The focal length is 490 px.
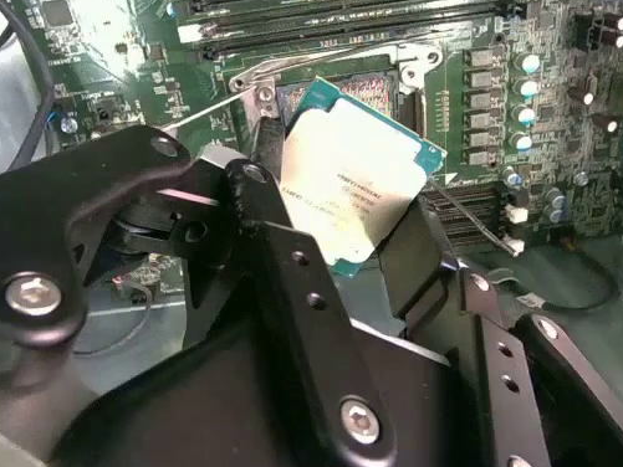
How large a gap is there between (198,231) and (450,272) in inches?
2.48

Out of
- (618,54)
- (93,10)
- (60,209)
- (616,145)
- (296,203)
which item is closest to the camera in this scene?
(60,209)

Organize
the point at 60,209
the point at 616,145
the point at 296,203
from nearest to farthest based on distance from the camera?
the point at 60,209
the point at 296,203
the point at 616,145

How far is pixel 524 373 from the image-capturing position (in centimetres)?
9.2

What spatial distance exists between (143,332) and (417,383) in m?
0.225

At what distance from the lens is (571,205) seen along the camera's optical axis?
28.3 centimetres

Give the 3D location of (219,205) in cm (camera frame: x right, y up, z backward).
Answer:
(-2.0, 0.6, -10.7)

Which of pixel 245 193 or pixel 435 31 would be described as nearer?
pixel 245 193

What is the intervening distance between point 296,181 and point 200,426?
84 mm

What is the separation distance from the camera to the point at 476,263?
11.53 inches

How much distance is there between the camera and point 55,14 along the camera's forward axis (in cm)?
21.6

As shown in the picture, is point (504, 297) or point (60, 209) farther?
point (504, 297)

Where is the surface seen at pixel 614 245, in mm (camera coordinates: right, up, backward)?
(176, -7, -286)

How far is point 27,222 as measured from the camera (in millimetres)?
70

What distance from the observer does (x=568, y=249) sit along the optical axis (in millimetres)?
288

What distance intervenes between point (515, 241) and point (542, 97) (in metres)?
0.079

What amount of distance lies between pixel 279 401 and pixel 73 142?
0.225m

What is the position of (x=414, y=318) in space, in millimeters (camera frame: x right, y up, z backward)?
(26, -21, -126)

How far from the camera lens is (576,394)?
98mm

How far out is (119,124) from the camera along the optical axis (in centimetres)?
24.3

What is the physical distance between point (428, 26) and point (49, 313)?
0.708 feet

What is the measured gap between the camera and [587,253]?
0.283 m

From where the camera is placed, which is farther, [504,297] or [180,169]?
[504,297]
